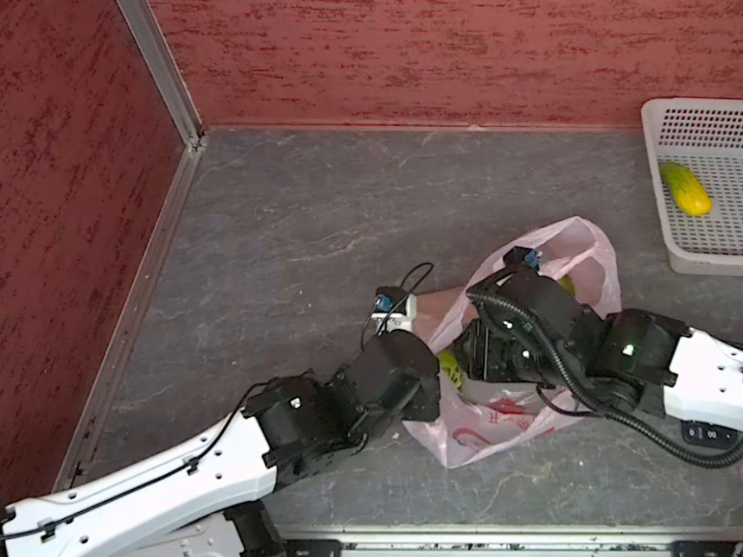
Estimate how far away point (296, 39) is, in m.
1.106
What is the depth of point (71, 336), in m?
0.898
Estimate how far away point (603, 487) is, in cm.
82.5
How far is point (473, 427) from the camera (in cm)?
82.5
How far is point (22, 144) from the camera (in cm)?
79.7
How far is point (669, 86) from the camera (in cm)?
119.1
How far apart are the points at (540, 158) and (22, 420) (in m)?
0.894
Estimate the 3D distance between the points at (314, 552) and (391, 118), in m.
0.773
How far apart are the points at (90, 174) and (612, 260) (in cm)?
77.1
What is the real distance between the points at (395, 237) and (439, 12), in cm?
39.1
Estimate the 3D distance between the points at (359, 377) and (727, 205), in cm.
80.1
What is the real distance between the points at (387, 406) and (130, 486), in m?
0.216
